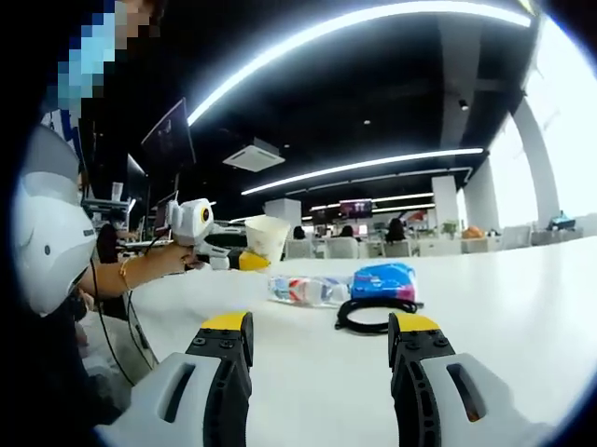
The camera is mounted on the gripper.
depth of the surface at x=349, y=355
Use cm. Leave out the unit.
19.5
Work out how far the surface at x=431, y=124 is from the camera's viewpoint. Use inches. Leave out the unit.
113.7
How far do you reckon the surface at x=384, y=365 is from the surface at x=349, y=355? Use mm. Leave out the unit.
47
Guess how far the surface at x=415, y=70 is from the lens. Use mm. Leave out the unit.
1754
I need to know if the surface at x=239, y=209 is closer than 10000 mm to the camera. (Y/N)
Y
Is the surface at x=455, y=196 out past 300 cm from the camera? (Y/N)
Y
